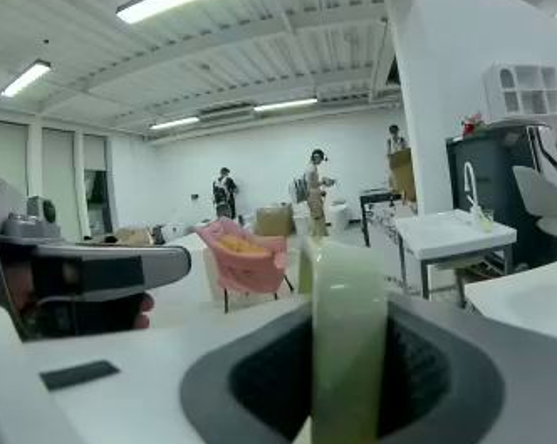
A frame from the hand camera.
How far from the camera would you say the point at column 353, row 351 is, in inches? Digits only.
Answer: 3.0
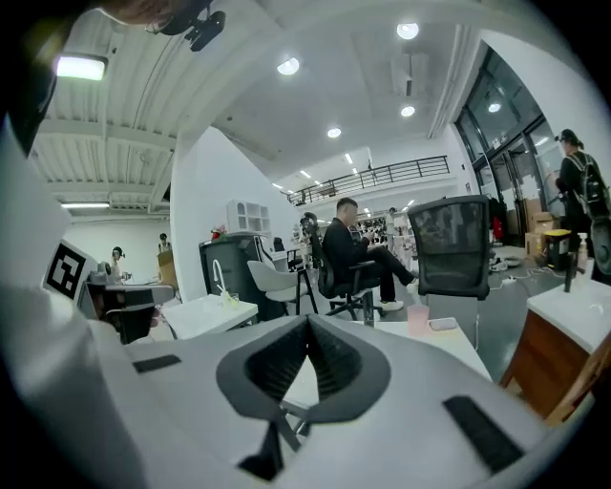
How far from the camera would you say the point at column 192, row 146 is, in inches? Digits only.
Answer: 49.6
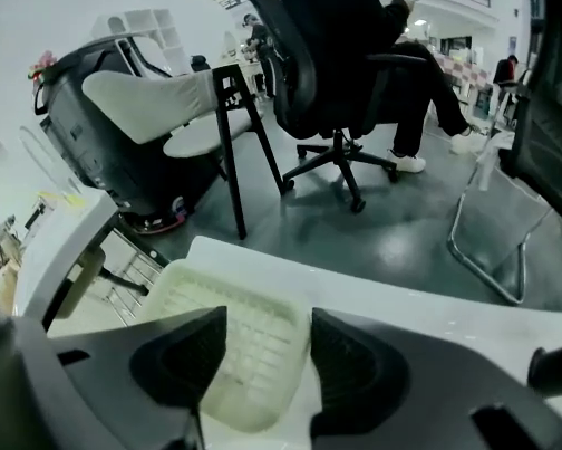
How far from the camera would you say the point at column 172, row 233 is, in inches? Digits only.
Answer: 34.3
